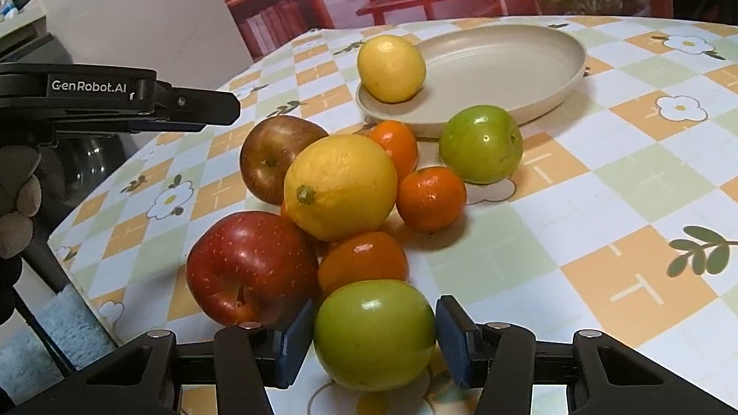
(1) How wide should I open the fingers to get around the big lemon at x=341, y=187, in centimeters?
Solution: Around 5.1 cm across.
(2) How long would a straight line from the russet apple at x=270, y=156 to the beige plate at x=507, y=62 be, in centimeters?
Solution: Just about 23.2 cm.
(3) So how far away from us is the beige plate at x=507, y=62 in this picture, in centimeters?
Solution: It's about 35.4 cm away.
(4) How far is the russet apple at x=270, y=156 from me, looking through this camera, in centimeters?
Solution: That's 25.9 cm.
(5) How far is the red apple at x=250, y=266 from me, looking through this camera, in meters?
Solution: 0.182 m from the camera.
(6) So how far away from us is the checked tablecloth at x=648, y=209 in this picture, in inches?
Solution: About 7.3 in from the camera.
